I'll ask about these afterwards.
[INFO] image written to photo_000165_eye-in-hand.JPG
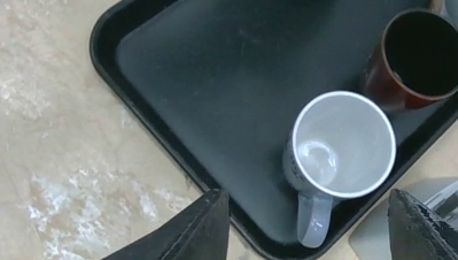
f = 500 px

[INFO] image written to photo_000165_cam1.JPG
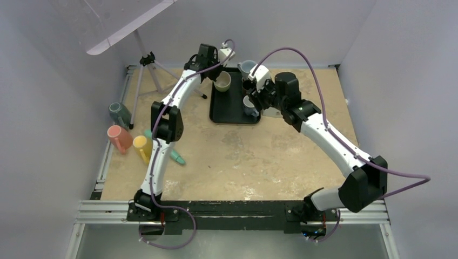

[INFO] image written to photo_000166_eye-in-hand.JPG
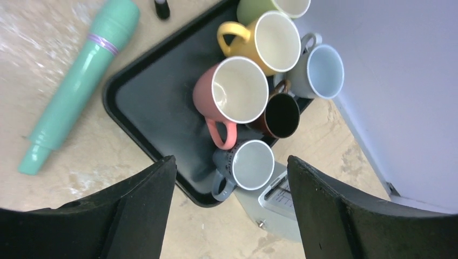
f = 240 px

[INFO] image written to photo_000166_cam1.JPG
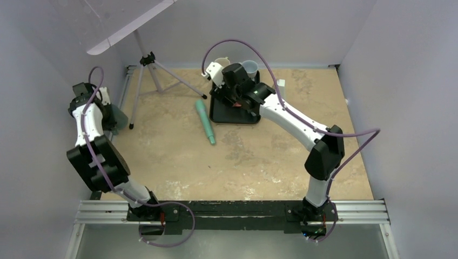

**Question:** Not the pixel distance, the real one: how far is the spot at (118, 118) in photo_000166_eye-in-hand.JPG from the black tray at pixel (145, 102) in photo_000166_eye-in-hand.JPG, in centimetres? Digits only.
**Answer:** 4.7

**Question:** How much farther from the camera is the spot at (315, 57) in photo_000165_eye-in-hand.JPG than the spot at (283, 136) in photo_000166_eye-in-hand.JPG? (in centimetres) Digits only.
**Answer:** 6.9

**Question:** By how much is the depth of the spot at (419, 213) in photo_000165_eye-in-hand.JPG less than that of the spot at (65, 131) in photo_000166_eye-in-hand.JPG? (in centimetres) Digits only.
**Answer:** 15.8

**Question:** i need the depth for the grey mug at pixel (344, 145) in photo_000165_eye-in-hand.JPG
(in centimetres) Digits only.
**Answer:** 37.0

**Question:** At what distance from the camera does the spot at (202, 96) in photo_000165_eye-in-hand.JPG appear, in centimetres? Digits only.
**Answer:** 40.3

